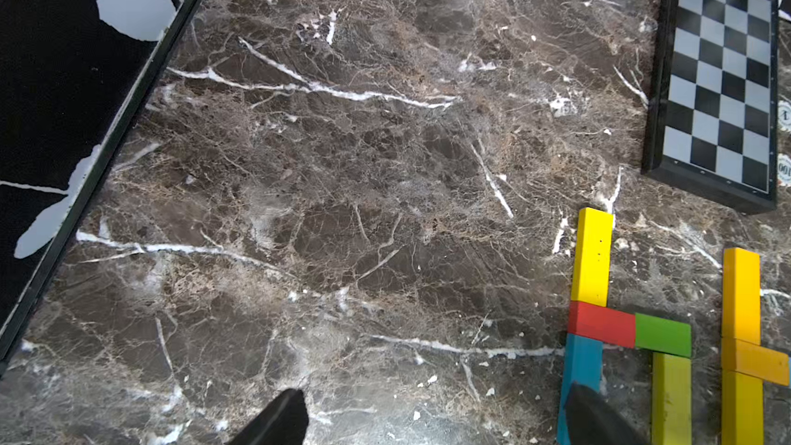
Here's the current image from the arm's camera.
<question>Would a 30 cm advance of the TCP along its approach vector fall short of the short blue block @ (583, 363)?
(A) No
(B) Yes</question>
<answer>(A)</answer>
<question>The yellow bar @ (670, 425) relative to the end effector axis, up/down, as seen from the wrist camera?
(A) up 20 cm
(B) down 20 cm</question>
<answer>(B)</answer>
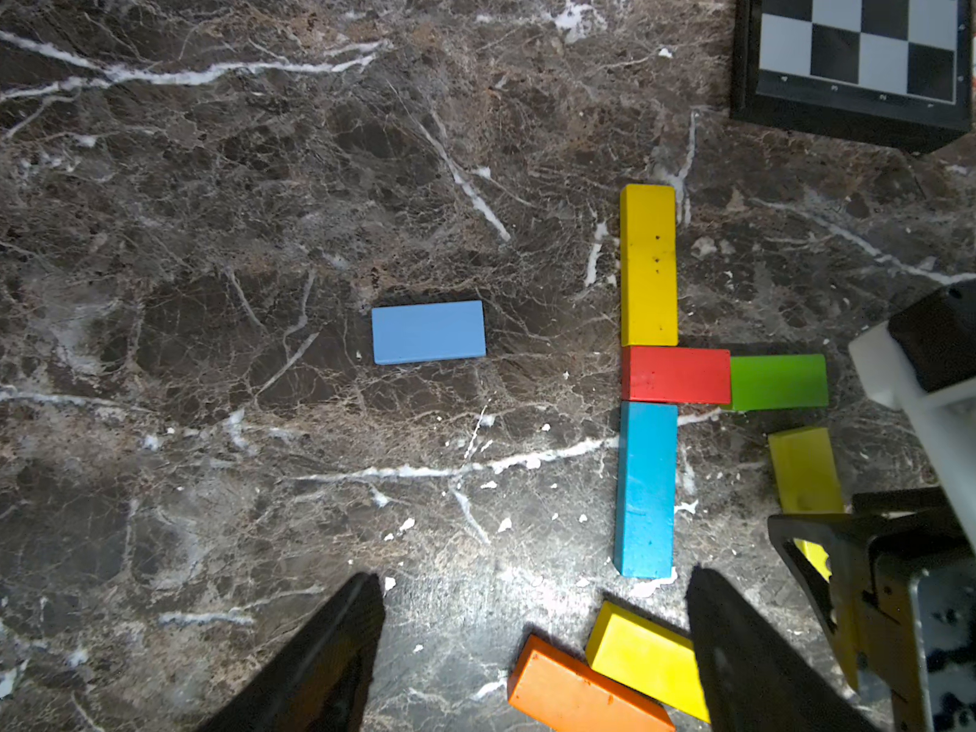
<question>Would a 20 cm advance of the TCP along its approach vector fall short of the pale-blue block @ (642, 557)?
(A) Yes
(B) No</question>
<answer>(B)</answer>
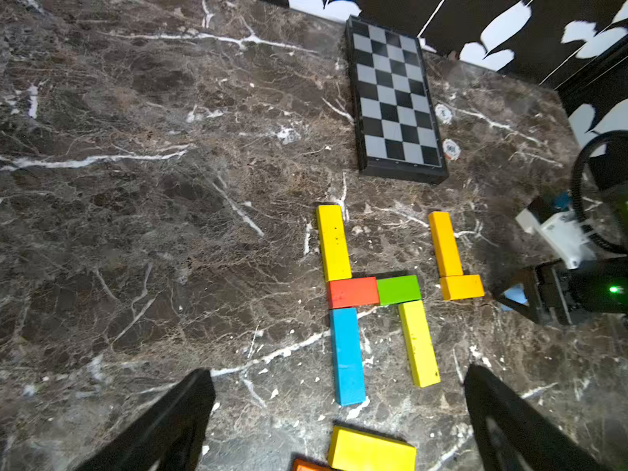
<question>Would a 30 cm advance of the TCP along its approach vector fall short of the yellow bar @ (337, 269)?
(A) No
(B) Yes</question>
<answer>(A)</answer>
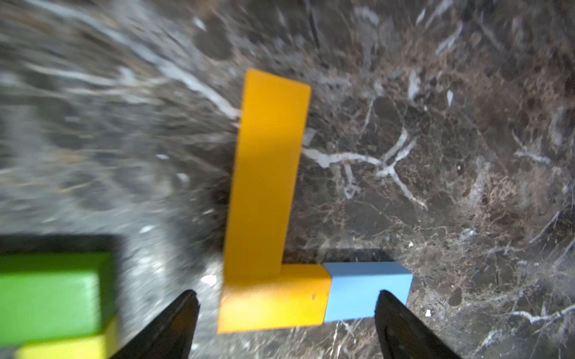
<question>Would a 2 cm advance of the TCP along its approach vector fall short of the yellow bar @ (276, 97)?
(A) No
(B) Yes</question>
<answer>(B)</answer>
